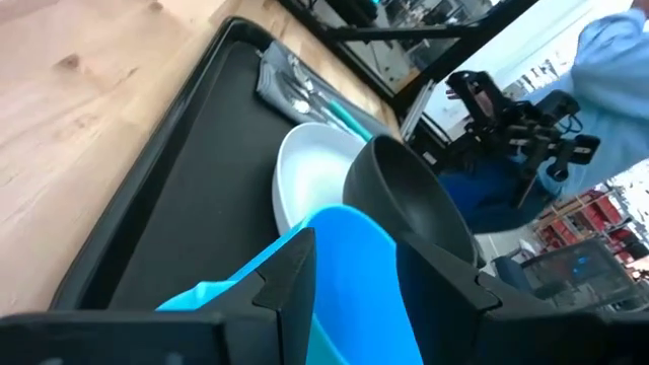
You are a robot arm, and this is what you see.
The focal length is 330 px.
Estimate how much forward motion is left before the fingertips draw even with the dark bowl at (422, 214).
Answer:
approx. 252 millimetres
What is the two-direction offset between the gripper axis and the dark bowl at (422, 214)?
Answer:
100 millimetres to the right; 106 millimetres down
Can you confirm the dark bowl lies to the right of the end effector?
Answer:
yes
